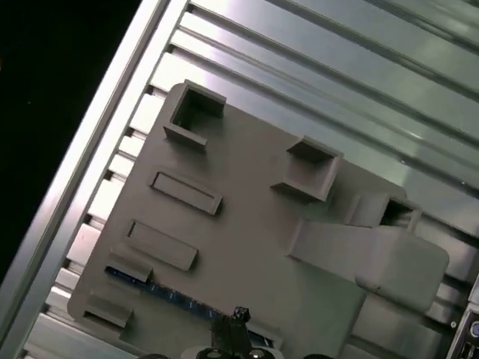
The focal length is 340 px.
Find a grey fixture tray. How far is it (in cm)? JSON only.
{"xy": [239, 211], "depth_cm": 27.2}
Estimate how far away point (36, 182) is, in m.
1.051
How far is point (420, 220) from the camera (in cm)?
28.7
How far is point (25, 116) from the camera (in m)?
1.062
